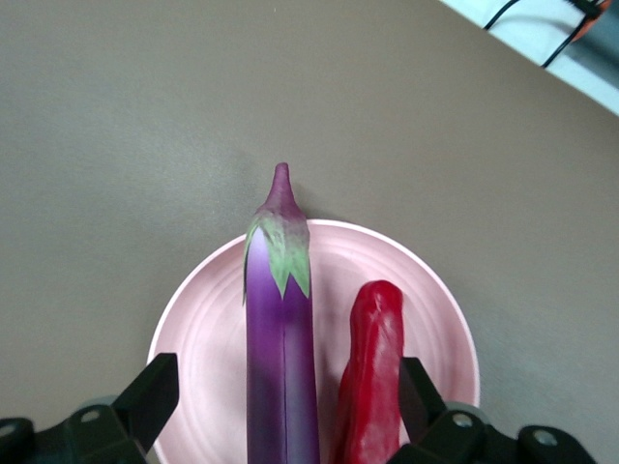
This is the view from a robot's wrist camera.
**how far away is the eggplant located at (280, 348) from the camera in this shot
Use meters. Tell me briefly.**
The z-distance from the camera to the eggplant located at (280, 348) is 0.185 m.

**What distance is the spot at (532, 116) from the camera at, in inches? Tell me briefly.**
The spot at (532, 116) is at a depth of 10.1 in.

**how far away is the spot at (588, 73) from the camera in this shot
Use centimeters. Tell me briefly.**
Seen from the camera, the spot at (588, 73) lies at a depth of 26.2 cm.

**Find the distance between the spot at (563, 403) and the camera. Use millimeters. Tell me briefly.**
In this image, the depth of the spot at (563, 403) is roughly 253 mm.

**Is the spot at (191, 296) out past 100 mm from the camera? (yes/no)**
Yes.

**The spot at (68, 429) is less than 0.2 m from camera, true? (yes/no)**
Yes.

